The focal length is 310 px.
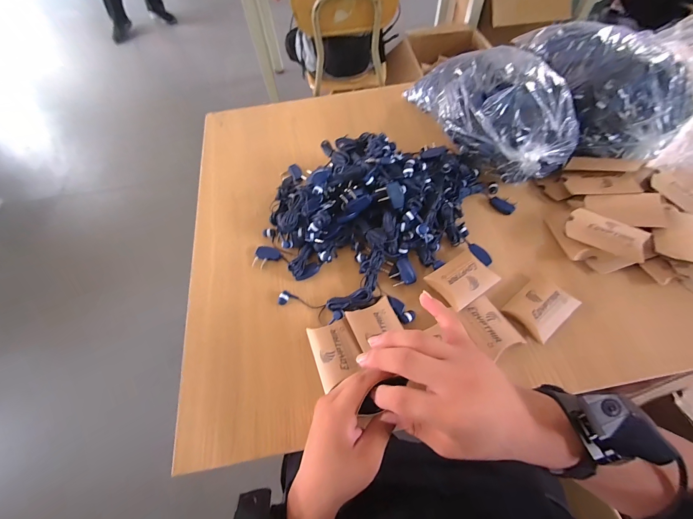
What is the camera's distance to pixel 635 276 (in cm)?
38.6

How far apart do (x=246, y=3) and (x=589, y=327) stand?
1711 millimetres

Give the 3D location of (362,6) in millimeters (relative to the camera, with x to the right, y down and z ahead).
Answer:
(51, -832, 1007)

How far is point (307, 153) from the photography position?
1.776 feet

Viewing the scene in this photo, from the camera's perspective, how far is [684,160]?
0.45 m

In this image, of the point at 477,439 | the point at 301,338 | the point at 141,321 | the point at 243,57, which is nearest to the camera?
the point at 477,439

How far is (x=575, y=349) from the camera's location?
1.149 ft

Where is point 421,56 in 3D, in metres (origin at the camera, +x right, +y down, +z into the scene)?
(0.368, -0.999, 1.511)

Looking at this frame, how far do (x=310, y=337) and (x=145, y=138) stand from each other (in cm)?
215.3

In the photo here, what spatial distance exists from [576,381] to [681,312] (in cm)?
16.9

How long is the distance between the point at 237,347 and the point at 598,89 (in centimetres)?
59.8

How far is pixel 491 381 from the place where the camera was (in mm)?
238

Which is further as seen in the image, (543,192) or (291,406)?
(543,192)

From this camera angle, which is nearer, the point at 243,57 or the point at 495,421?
the point at 495,421

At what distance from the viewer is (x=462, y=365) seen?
0.773ft

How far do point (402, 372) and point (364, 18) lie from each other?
4.022 feet

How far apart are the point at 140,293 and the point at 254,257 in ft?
4.11

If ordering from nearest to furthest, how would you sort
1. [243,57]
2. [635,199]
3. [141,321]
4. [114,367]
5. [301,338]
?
[301,338] → [635,199] → [114,367] → [141,321] → [243,57]

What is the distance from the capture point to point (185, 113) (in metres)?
2.11

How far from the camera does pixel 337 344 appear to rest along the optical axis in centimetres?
34.6

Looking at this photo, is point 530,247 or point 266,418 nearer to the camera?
point 266,418

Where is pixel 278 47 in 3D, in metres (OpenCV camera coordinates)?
(-0.435, -1.345, 1.947)

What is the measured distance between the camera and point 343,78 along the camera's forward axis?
51.96 inches
